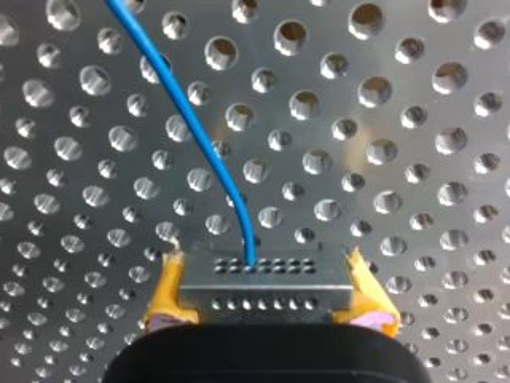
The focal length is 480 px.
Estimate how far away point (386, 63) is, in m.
0.133
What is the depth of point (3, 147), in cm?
16.4
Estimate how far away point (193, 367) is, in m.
0.076
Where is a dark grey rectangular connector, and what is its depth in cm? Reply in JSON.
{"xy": [290, 291], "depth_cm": 11.3}
